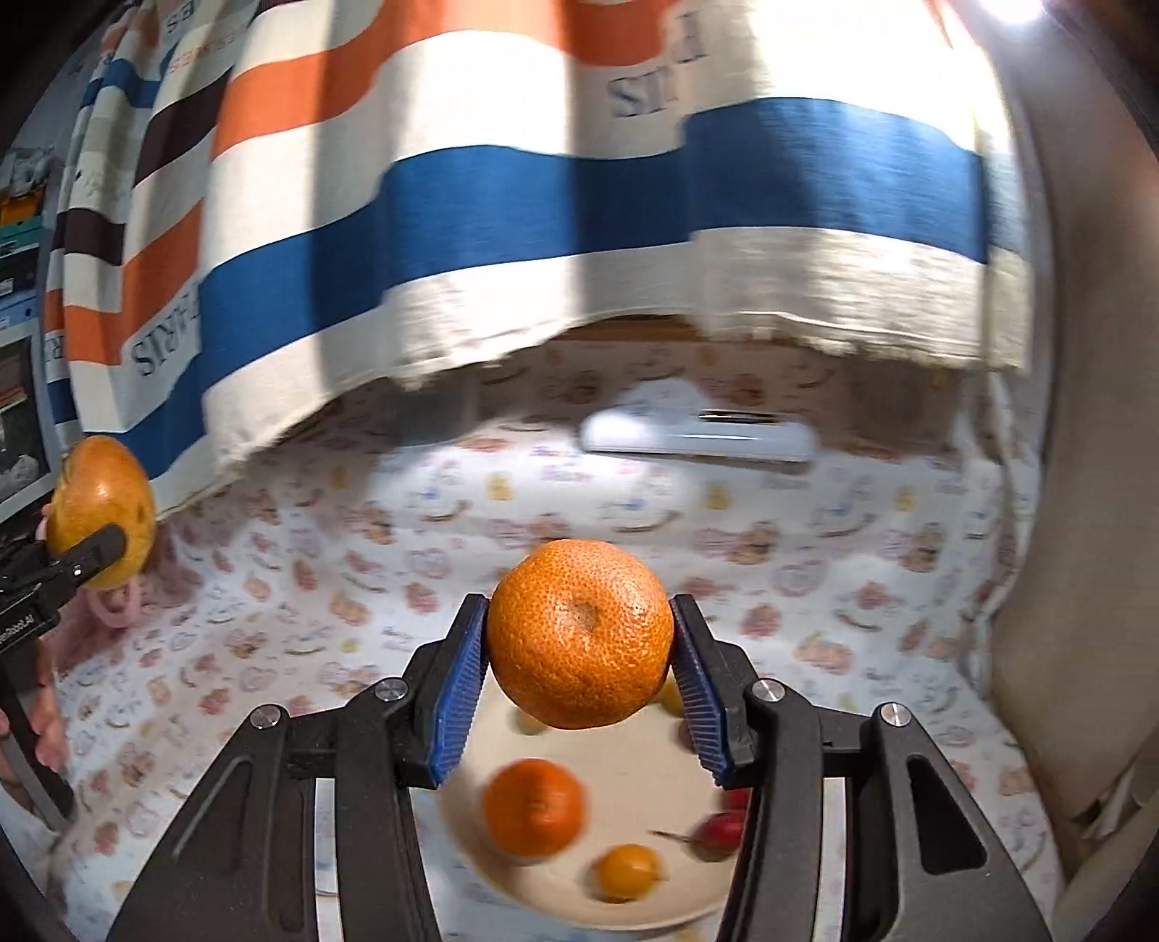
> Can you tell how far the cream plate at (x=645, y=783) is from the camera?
19.7 centimetres
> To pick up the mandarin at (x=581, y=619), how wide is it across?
4.5 centimetres
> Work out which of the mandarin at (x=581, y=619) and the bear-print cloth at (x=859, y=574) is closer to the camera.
the mandarin
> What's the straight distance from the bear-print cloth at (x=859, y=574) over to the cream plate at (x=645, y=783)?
19.6 centimetres
